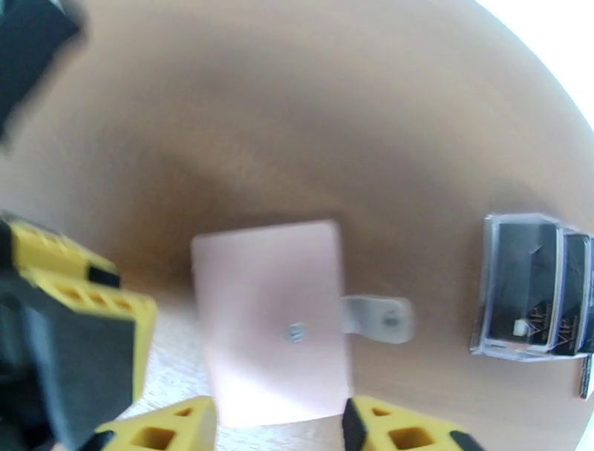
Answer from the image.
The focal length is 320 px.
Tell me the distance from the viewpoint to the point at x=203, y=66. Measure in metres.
approximately 0.176 metres
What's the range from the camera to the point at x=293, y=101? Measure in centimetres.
approximately 18.4 centimetres
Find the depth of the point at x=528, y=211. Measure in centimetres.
approximately 21.7 centimetres
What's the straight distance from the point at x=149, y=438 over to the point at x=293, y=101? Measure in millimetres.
approximately 190 millimetres
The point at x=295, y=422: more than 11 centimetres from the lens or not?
yes
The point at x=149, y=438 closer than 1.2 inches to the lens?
no
